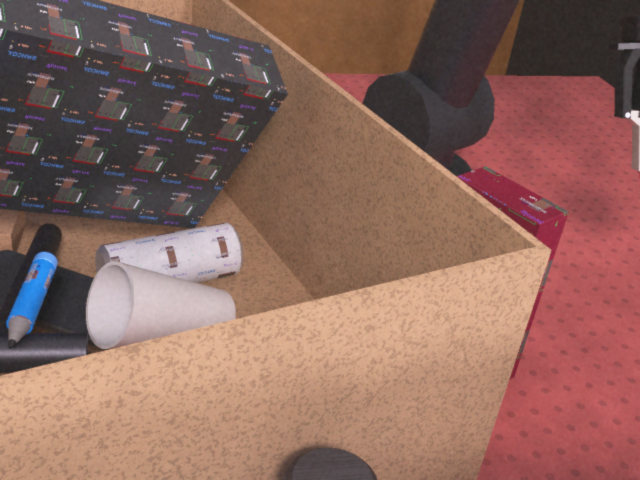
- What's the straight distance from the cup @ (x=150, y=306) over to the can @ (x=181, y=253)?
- ~133 mm
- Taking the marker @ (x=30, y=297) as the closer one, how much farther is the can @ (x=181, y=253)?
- ~213 mm
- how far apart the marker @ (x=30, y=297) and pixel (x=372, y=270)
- ~283 mm
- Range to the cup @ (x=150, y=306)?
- ~635 mm
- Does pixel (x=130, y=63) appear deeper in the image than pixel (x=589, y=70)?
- no
